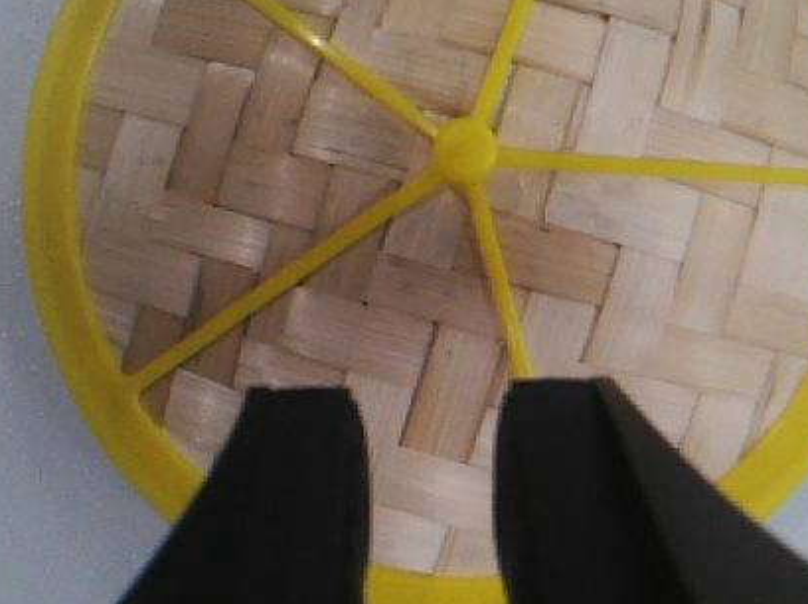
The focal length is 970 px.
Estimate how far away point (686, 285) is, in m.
0.23
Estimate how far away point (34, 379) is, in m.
0.26
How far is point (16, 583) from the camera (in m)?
0.25
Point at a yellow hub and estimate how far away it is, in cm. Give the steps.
Location: (465, 151)
Opposite edges: (465, 119), (465, 184)
Size in the image = 184 − 119 = 65 px
Physical size ≈ 1.5 cm
Distance from the camera = focal length × physical size ÷ size in the image = 970 × 1.5 ÷ 65 = 22.4 cm
